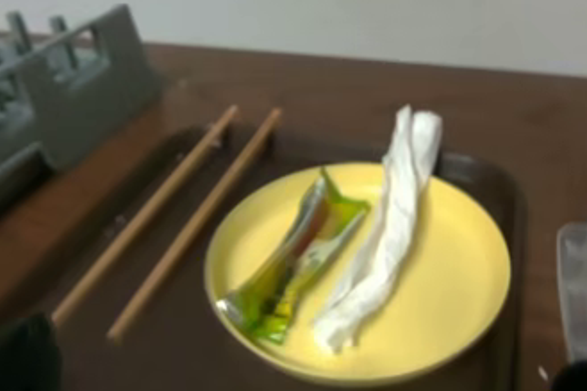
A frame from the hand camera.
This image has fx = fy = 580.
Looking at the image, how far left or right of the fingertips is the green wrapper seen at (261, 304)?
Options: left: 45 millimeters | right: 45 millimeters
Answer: left: 45 millimeters
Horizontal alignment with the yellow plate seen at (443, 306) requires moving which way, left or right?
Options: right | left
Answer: right
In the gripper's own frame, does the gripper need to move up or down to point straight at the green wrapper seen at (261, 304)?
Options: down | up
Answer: down
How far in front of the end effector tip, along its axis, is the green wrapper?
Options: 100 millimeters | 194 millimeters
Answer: 194 millimeters
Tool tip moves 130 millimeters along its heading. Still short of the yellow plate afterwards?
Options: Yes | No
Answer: Yes
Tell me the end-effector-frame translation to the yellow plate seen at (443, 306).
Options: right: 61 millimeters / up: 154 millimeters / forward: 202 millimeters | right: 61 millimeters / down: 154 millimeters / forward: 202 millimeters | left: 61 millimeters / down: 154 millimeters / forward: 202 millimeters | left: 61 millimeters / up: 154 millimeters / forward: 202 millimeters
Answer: right: 61 millimeters / down: 154 millimeters / forward: 202 millimeters
